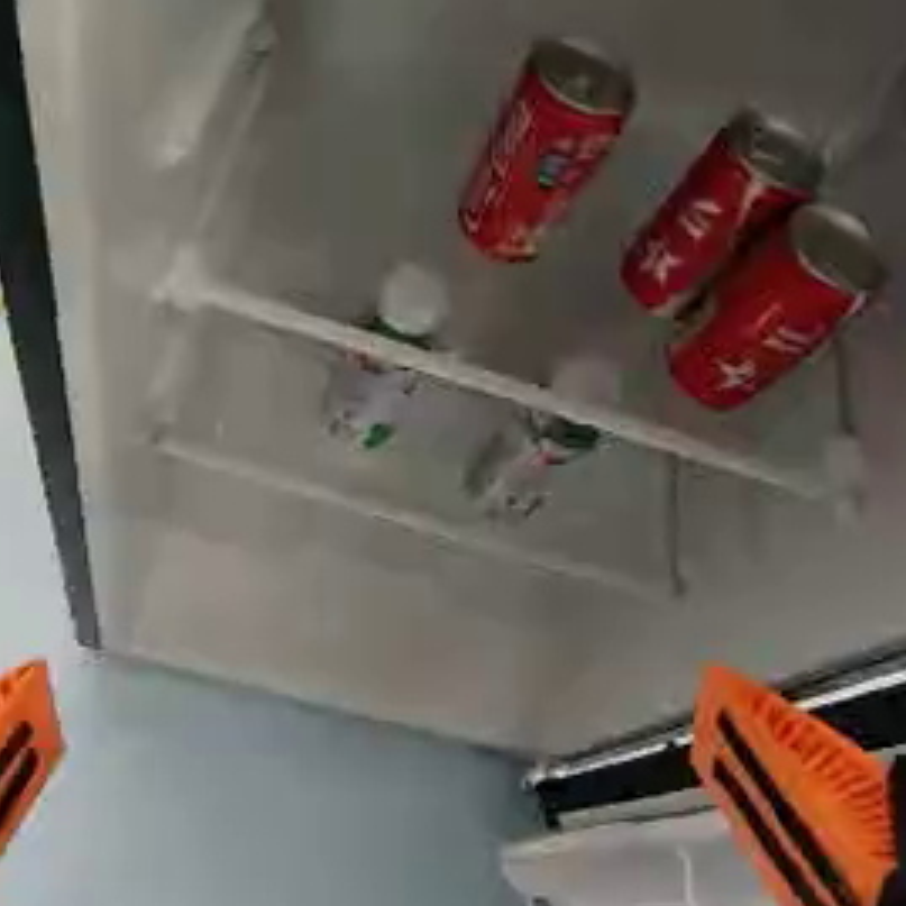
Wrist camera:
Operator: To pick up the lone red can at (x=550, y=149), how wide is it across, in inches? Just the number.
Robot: 2.1
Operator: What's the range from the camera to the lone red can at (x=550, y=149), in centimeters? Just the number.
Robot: 39.2
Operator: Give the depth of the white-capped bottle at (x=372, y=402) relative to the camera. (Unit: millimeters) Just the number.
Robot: 543
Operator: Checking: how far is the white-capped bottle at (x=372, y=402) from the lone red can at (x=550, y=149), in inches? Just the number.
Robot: 8.0
